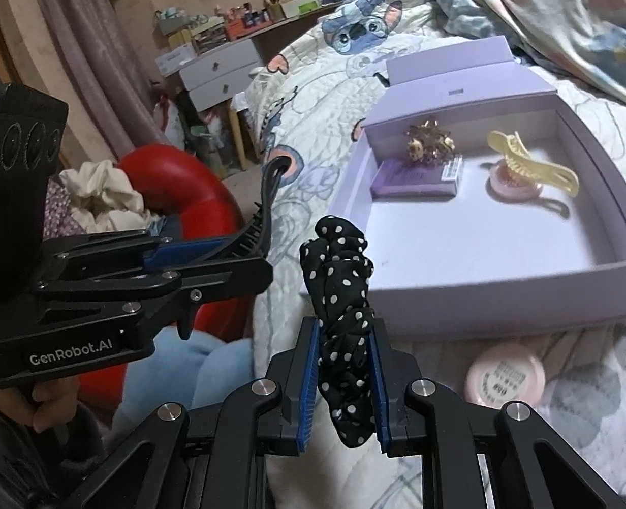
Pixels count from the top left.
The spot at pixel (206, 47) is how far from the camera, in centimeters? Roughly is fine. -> roughly 146 cm
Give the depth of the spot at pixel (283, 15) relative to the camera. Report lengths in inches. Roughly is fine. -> roughly 53 in
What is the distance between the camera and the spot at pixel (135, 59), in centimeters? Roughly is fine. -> roughly 136 cm
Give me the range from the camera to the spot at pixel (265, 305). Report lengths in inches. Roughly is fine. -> roughly 11 in
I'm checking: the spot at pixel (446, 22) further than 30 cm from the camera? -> yep
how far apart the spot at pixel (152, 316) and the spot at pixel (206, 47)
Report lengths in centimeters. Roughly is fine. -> roughly 192 cm
